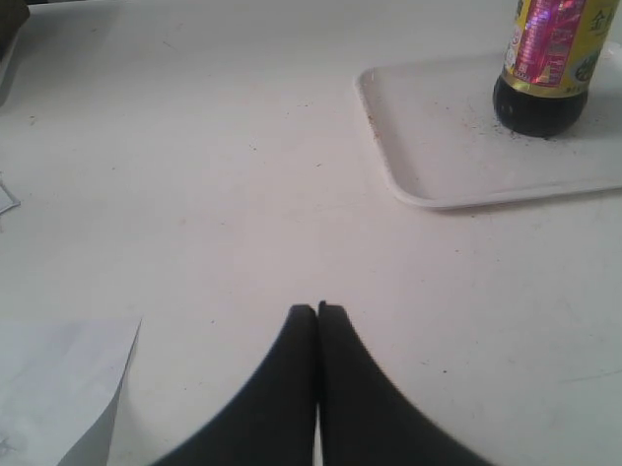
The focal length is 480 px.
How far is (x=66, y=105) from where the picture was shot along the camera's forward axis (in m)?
0.446

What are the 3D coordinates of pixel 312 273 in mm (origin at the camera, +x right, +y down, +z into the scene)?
(1, 24, 296)

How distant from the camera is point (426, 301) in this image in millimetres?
276

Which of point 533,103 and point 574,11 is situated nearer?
point 574,11

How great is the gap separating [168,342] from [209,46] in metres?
0.357

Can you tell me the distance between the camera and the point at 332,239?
0.314 m

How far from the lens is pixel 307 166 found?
1.208ft

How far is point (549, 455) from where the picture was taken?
21.8 cm

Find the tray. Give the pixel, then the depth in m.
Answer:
(441,144), 0.374 m

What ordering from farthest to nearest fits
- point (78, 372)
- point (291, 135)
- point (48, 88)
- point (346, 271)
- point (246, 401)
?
point (48, 88)
point (291, 135)
point (346, 271)
point (78, 372)
point (246, 401)

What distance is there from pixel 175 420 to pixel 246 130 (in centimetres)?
24.2

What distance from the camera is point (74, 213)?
345 millimetres

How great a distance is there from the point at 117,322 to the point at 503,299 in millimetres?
217

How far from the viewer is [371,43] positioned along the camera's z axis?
498 mm

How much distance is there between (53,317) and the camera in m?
0.284

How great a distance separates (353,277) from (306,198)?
0.256 ft

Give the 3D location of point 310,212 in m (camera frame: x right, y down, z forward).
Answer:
(-0.001, -0.014, 0.332)

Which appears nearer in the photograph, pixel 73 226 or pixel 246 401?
pixel 246 401
